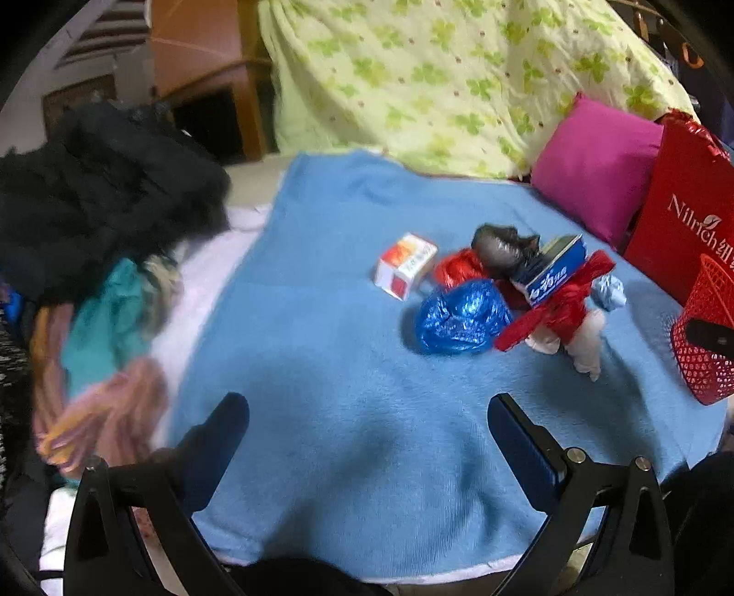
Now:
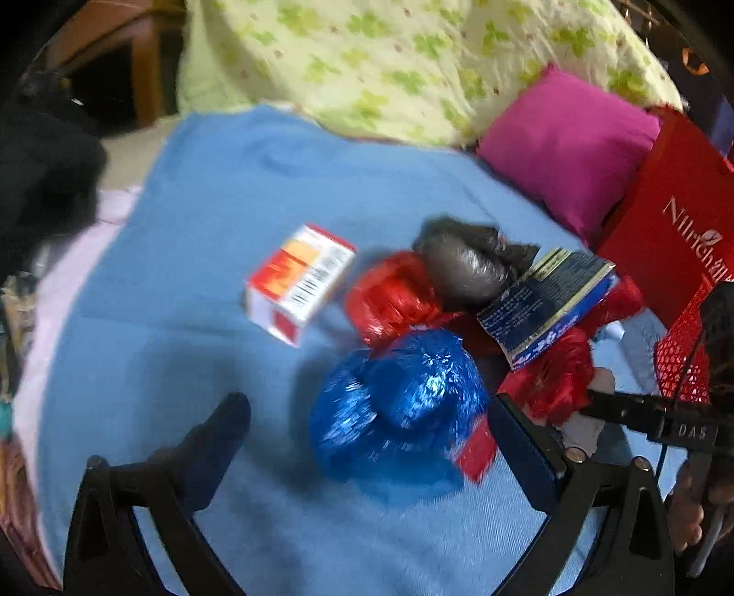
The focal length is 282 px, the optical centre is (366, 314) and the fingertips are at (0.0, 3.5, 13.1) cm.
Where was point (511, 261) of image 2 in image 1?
[525, 244]
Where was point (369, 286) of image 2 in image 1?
[446, 263]
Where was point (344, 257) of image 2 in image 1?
[431, 250]
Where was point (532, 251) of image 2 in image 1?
[536, 238]
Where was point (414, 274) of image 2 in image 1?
[471, 258]
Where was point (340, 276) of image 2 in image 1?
[429, 260]
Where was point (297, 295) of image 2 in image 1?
[407, 266]
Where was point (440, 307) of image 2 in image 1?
[487, 276]
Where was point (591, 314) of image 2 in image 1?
[581, 272]
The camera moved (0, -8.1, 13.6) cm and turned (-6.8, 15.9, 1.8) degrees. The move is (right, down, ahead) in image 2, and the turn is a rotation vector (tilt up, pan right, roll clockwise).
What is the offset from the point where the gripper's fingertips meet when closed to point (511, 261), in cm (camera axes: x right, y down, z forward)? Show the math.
In image 1: (525, 244)
Lens distortion: too large to triangulate
Depth ≈ 16.2 cm
Right of the camera ≈ 9.4 cm
Down from the camera ≈ -3.4 cm
Offset = (right, down, depth) - fingertips = (9.4, -3.4, 16.2) - (0.0, 3.5, 13.1) = (9.4, -6.9, 3.1) cm
If I closed now, would that point be between the fingertips? no
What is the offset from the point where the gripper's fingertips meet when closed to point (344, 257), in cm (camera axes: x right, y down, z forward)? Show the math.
In image 1: (431, 250)
Lens distortion: too large to triangulate
Depth ≈ 20.1 cm
Right of the camera = (x - centre x) × depth / focal length = (344 - 366) × 20.1 / 282 = -1.6 cm
Down from the camera = (y - centre y) × depth / focal length = (257 - 314) × 20.1 / 282 = -4.1 cm
Offset = (right, down, depth) - fingertips = (-1.6, -4.1, 20.1) - (0.0, 3.5, 13.1) = (-1.6, -7.6, 7.0) cm
If I closed now, would that point be between the fingertips? no
